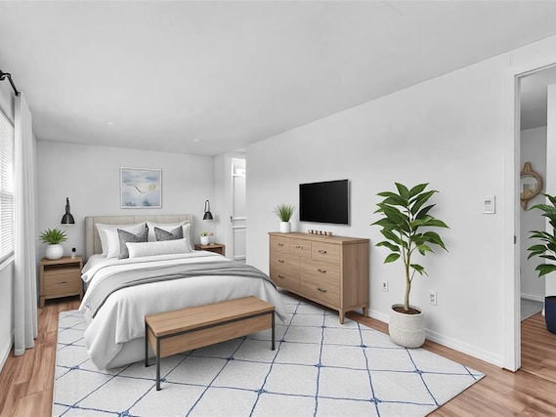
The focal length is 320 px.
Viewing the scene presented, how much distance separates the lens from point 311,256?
3840mm

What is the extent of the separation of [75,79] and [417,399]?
357 cm

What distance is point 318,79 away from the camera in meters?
2.89

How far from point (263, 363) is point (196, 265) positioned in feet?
4.27

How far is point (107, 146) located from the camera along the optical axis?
5373 mm

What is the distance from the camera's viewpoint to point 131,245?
4.32 m

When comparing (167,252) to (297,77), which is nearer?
(297,77)

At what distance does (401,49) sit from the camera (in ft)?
7.89

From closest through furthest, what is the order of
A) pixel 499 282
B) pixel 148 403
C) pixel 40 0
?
pixel 40 0 < pixel 148 403 < pixel 499 282

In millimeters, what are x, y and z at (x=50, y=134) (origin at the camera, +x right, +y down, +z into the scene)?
(-3250, -1060, 4506)

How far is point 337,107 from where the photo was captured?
372 centimetres

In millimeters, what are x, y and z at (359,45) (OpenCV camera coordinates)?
(567, -1147, 2303)

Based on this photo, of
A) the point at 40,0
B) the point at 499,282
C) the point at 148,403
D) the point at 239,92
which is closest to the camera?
the point at 40,0

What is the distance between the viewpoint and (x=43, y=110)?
3494 millimetres

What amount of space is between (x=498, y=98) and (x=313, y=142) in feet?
6.94

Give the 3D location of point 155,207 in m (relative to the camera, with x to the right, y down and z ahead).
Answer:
(-2.22, -0.02, 5.82)

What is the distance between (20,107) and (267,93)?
224 centimetres

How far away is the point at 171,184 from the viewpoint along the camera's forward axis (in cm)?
599

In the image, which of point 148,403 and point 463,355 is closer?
point 148,403

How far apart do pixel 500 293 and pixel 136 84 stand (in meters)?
3.48

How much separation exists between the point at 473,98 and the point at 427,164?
64 cm

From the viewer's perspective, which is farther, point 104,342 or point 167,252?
point 167,252

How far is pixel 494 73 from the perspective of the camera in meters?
2.59
